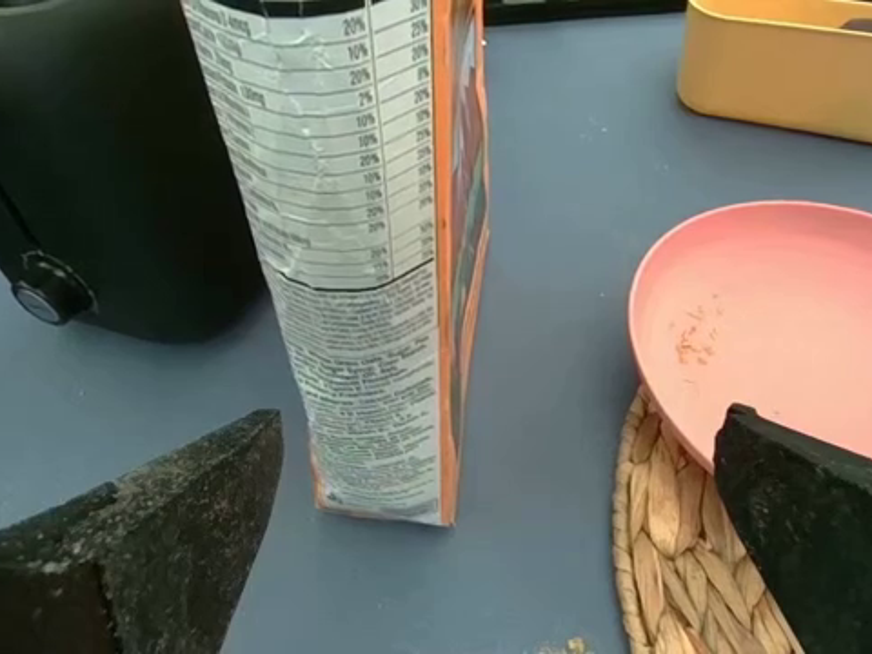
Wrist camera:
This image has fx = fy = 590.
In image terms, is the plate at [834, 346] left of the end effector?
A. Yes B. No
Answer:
B. No
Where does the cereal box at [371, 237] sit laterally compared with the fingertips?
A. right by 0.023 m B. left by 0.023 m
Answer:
B. left by 0.023 m
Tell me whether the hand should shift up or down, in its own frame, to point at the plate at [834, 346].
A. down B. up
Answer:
A. down
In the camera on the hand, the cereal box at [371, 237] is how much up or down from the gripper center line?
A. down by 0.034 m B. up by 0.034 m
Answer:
B. up by 0.034 m
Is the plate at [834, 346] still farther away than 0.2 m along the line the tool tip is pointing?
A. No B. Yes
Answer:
A. No
